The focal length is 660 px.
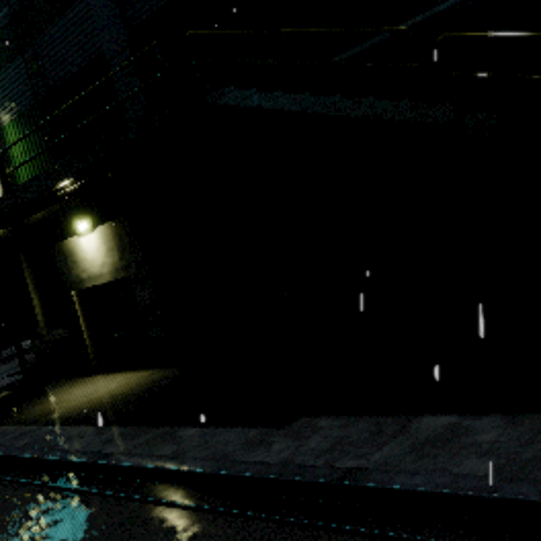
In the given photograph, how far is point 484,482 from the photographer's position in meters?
6.80

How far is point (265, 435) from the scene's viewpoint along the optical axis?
995 cm

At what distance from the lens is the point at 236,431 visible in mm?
10518

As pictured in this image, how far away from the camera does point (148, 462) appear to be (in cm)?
1031

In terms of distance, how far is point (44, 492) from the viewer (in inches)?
451

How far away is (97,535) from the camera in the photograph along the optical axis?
9126mm

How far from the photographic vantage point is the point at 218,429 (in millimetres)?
10893

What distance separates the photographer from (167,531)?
861 cm
